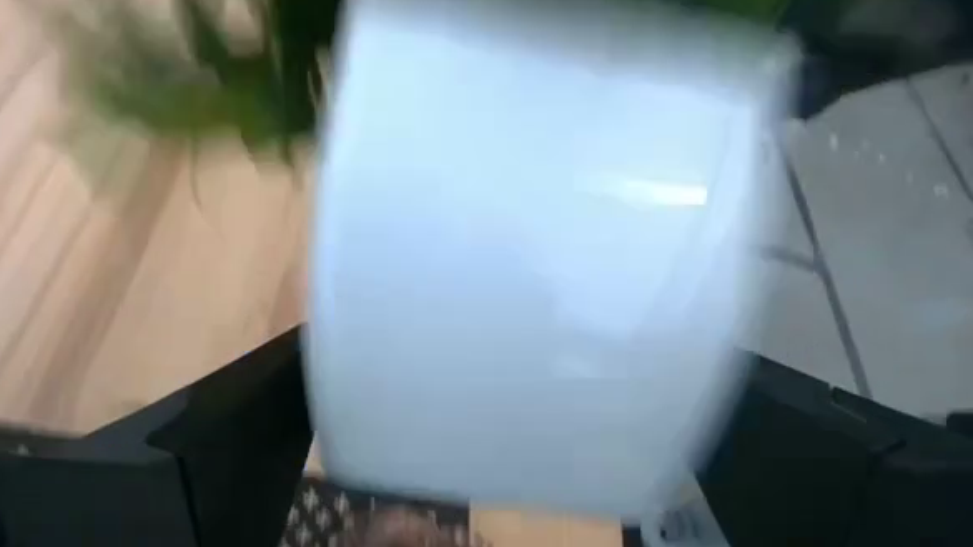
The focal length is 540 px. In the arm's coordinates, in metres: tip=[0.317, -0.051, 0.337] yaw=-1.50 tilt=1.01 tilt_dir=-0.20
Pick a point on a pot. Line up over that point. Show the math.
Pot: pixel (534, 236)
Going straight down, the gripper lands at: (494, 350)
Offset right in the image: about -0.009 m (measured in the arm's xy plane; from this camera angle, the point appears right of the landing spot)
Offset up in the image: about 0.005 m
Image right, in the arm's axes = (cos(yaw), sin(yaw)) = (cos(-1.50), sin(-1.50)) = (0.071, -0.997)
Image up, in the arm's axes = (-sin(yaw), cos(yaw)) = (0.997, 0.071)
Move = offset right * image right + offset up * image up = -0.009 * (0.071, -0.997) + 0.005 * (0.997, 0.071) = (0.004, 0.009) m
Goal = tip + move = (0.317, -0.051) + (0.004, 0.009) = (0.321, -0.042) m
Length of the move = sqrt(0.004^2 + 0.009^2) = 0.010 m
Already lined up (within 0.02 m)? 0.010 < 0.02, so yes
